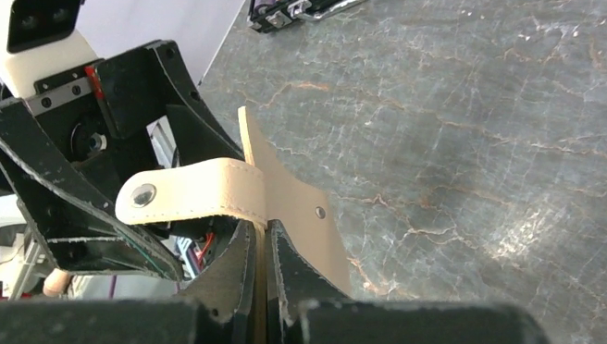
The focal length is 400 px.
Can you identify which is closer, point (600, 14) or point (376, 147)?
point (600, 14)

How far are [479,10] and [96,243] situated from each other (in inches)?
14.23

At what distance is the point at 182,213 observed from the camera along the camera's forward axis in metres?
0.127

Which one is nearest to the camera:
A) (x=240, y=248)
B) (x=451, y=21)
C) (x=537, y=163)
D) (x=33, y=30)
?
(x=240, y=248)

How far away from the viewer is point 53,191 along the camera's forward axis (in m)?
0.205

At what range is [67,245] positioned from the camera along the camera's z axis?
0.215 metres

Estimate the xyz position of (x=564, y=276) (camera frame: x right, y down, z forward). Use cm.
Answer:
(17.2, 6.9, 27.7)

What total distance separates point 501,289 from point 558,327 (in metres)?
0.039

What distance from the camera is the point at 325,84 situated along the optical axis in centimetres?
48.0

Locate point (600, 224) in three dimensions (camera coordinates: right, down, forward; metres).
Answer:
(0.189, 0.034, 0.272)

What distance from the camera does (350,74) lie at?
45.6cm

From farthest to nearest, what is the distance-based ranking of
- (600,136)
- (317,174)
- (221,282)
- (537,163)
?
(317,174), (537,163), (600,136), (221,282)

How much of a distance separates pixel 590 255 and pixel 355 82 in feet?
0.869

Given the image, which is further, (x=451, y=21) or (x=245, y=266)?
(x=451, y=21)

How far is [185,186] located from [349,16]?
0.408m

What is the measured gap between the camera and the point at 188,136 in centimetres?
27.4

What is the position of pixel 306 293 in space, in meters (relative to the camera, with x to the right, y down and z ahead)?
(0.001, 0.024, 0.080)

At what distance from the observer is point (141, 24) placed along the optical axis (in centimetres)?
65.7

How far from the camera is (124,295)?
2.307ft

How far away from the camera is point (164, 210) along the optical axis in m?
0.130

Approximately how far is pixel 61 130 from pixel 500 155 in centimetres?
31.2

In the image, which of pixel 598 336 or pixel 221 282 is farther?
pixel 598 336

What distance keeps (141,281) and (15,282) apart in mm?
845
